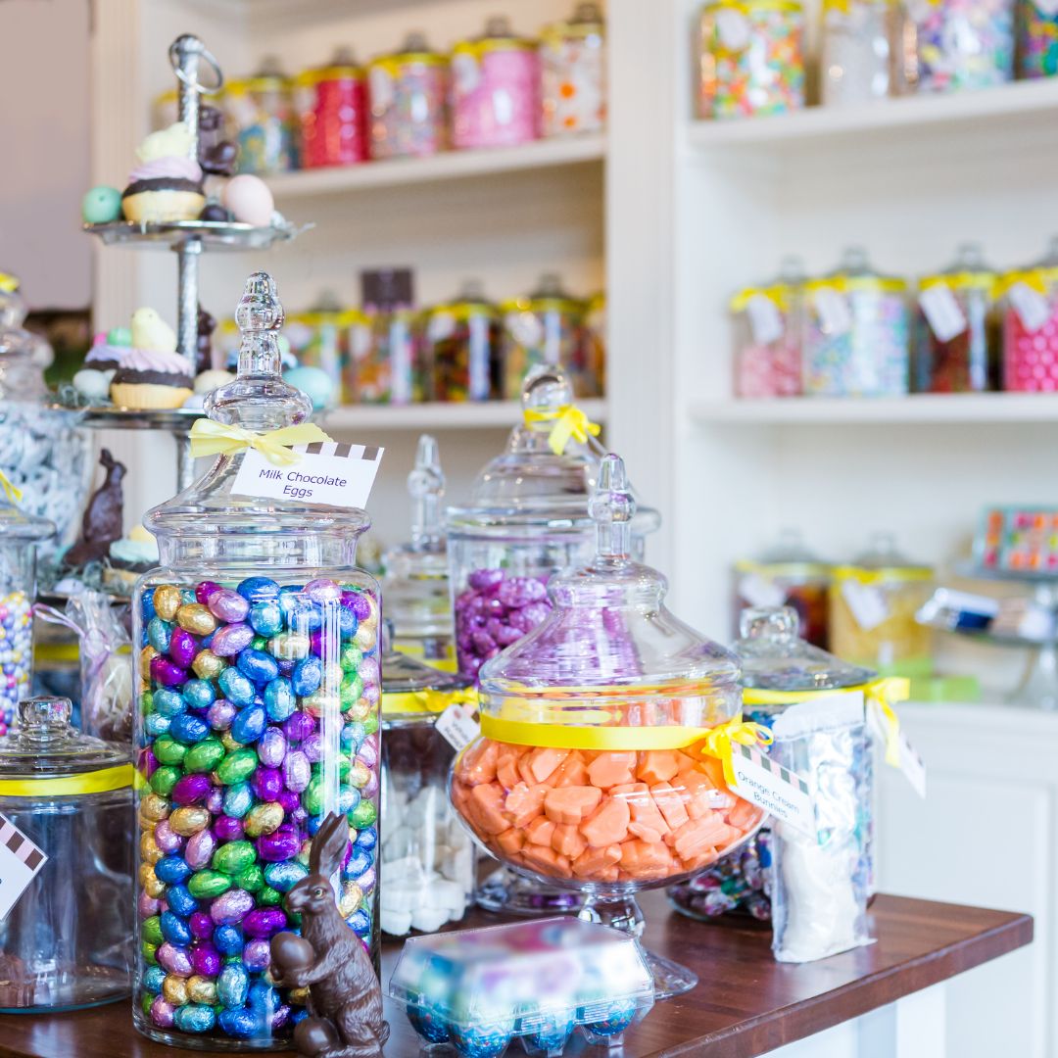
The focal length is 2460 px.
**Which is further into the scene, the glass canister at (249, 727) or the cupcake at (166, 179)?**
cupcake

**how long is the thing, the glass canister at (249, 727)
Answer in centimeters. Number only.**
48.7

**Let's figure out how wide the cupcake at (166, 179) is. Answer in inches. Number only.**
2.3

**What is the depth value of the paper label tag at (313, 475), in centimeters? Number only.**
161.7

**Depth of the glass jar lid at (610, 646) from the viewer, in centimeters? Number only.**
164.6

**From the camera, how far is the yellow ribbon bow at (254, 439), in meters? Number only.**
1.611

